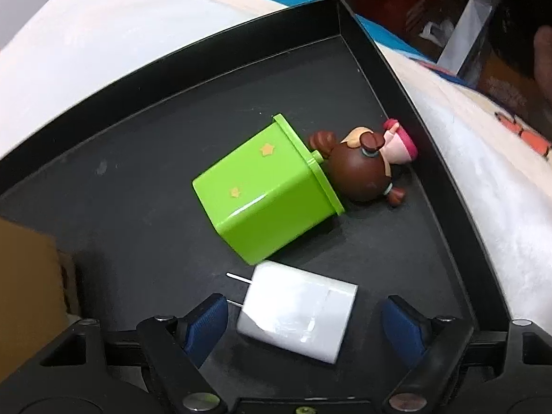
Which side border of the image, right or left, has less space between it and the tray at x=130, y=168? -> Left.
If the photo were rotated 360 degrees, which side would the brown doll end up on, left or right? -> Right.
